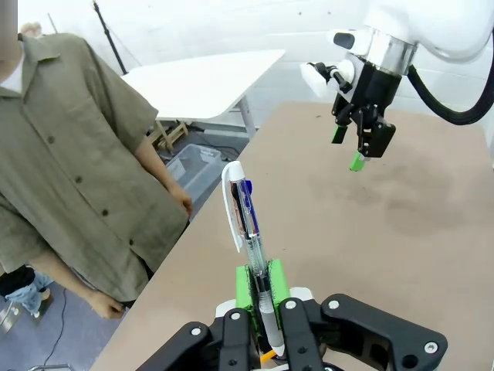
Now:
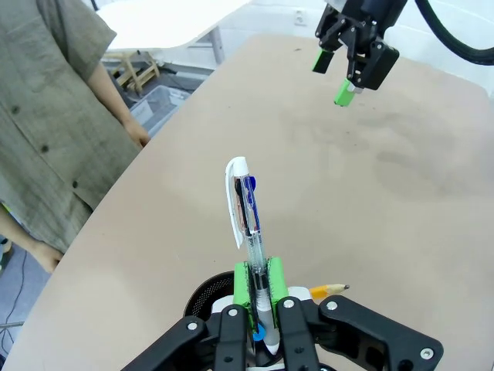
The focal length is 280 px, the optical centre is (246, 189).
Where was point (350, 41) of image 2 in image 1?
[358, 120]
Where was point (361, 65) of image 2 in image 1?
[368, 138]
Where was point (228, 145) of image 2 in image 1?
[266, 208]
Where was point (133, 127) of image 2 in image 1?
[176, 191]
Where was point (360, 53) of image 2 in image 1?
[366, 129]
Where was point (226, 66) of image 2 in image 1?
[256, 136]
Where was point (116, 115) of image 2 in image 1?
[162, 181]
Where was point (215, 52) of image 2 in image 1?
[243, 115]
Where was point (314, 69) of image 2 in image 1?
[333, 142]
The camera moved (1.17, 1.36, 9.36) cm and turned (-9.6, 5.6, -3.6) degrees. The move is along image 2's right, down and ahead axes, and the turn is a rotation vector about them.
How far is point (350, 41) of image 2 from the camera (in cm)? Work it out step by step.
Match in image 1: (358, 120)
Lens distortion: too large to triangulate
Estimated depth ≈ 27.6 cm
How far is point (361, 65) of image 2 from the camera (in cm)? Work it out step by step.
Match in image 1: (368, 138)
Lens distortion: too large to triangulate
Estimated depth ≈ 28.1 cm
